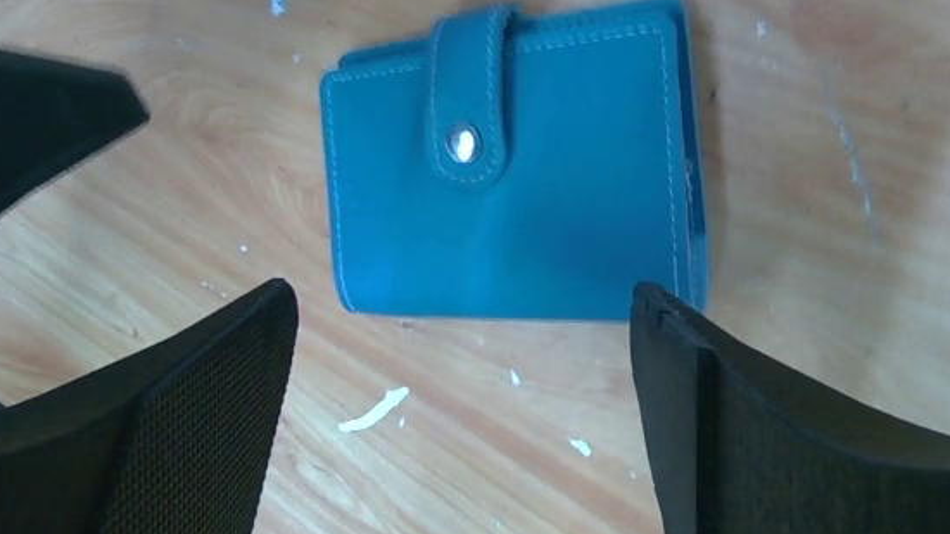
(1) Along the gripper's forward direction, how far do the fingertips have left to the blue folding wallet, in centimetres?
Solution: 5.3
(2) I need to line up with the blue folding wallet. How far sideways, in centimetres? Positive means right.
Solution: +1.1
